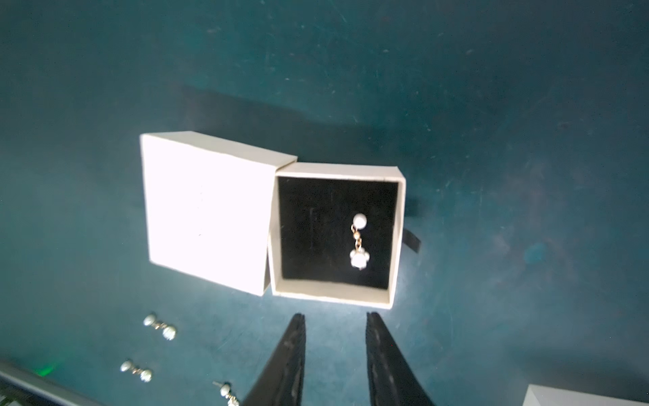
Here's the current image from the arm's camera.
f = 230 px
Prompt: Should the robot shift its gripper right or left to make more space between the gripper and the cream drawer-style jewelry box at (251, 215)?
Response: right

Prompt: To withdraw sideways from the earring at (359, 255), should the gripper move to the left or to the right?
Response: left

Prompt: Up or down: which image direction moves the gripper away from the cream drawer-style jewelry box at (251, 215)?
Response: down

